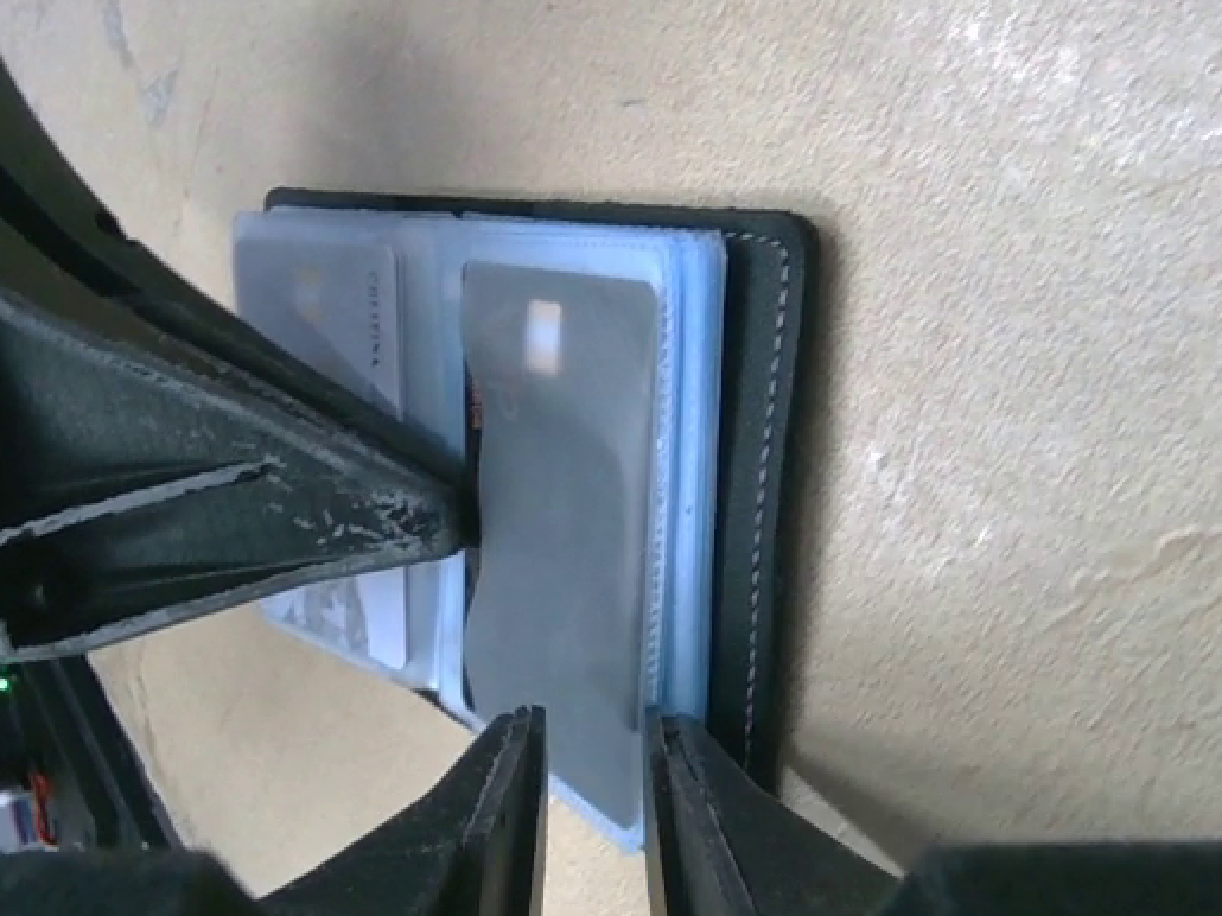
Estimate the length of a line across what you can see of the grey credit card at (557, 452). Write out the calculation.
Actual span ≈ 8.3 cm
Opposite edges: (551, 761), (562, 275)
Span in pixels = sqrt((562 - 551)^2 + (761 - 275)^2) = 486 px
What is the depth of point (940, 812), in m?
0.133
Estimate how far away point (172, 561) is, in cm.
18.6
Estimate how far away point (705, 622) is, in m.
0.150
